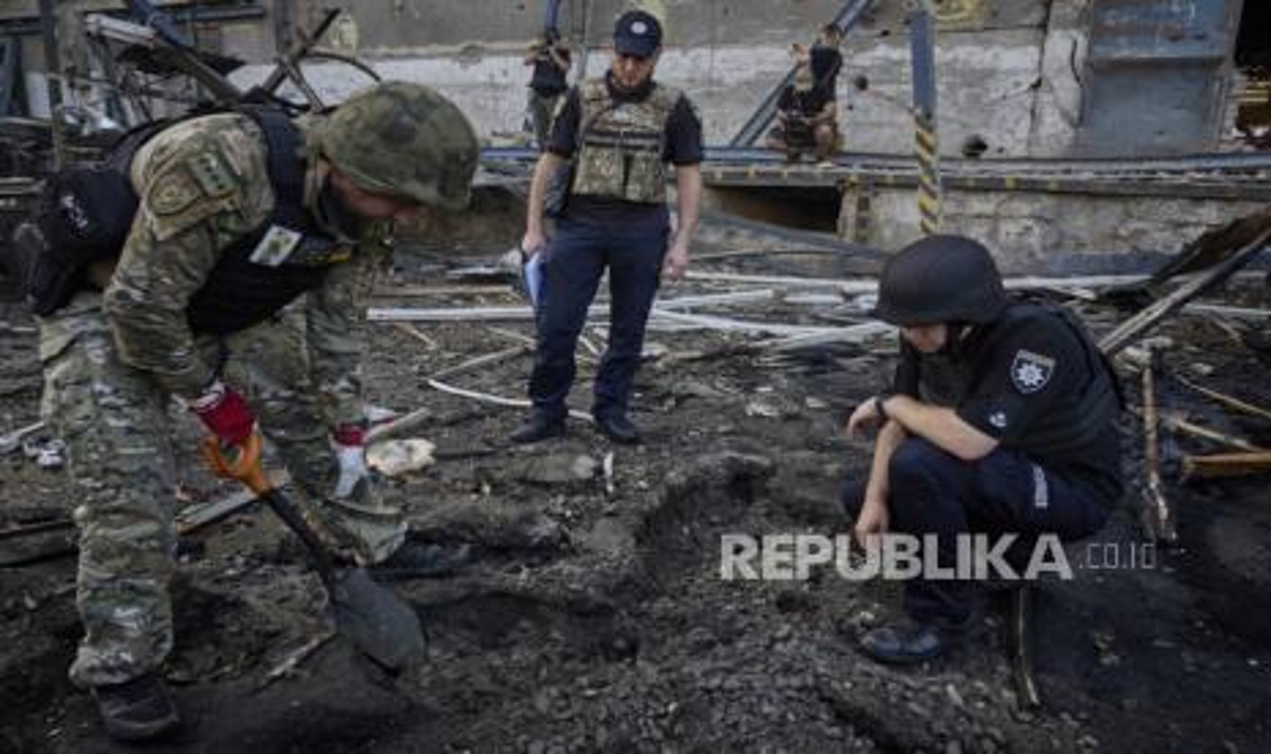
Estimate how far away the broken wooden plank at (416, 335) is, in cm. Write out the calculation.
Edge pixels: (399, 322), (438, 349)
Actual size: about 32.2 cm
Apparent size = sqrt((438 - 399)^2 + (349 - 322)^2) = 47 px
Focal length: about 920 px
Depth = focal length * actual size / apparent size = 920 * 32.2 / 47 = 630.3 cm
